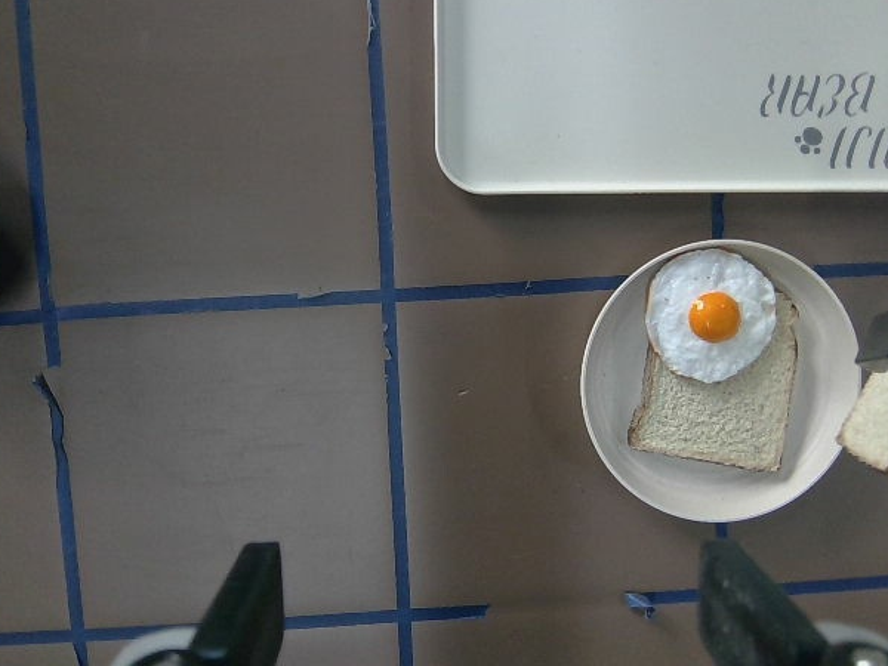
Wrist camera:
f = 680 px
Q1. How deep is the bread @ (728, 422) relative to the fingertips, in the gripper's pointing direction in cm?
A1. 32.3 cm

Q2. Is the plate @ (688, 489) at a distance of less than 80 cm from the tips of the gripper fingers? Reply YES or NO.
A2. YES

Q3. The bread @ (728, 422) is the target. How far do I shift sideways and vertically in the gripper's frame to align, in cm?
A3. right by 19.9 cm, down by 5.5 cm

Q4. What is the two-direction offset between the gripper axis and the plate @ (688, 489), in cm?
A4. right by 17.5 cm, down by 10.6 cm

